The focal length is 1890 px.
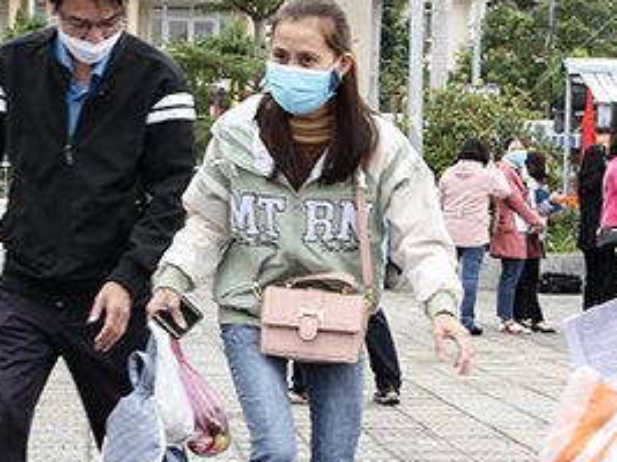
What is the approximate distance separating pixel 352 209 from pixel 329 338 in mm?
384

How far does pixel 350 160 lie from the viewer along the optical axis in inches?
201

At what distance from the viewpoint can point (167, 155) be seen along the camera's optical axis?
5403 mm

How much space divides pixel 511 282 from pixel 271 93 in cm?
1284

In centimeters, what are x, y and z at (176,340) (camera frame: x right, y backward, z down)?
(-37, -532, 31)

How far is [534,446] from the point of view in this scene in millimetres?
9902

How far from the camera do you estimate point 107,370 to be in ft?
17.7

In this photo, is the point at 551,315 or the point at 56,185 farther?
the point at 551,315

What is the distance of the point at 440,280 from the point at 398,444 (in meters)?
4.86

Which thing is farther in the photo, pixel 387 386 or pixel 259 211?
pixel 387 386

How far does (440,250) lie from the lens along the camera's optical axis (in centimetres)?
513

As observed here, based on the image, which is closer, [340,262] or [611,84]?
[340,262]

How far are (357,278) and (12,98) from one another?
1127mm

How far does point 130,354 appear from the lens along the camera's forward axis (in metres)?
5.37

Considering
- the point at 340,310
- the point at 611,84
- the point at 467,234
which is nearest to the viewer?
the point at 340,310

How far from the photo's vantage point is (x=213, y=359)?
572 inches

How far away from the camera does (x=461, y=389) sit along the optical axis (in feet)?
42.1

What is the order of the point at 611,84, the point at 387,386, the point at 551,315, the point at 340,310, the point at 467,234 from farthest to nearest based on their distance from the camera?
the point at 611,84
the point at 551,315
the point at 467,234
the point at 387,386
the point at 340,310

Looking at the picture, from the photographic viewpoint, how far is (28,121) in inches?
212

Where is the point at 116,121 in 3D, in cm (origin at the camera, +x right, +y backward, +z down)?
(-54, -536, -31)

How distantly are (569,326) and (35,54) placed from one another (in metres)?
1.72

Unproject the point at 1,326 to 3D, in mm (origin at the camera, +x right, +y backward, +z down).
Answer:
(-874, -5366, 272)

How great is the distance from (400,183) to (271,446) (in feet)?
2.63
